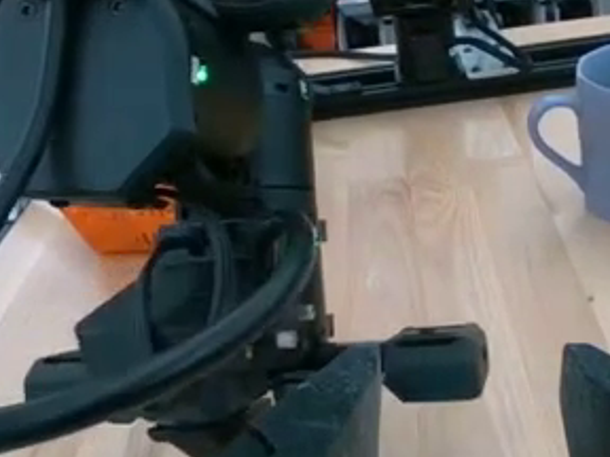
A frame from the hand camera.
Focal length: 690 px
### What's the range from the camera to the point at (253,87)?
Maybe 23.5cm.

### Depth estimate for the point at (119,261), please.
Roughly 51.6cm from the viewpoint.

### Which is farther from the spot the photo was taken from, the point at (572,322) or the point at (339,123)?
My answer is the point at (339,123).

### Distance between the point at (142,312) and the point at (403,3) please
~45.6cm

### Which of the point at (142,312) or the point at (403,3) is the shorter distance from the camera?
Closer: the point at (142,312)

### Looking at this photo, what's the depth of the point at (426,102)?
About 63.7cm.

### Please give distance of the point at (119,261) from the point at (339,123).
Roughly 24.1cm.

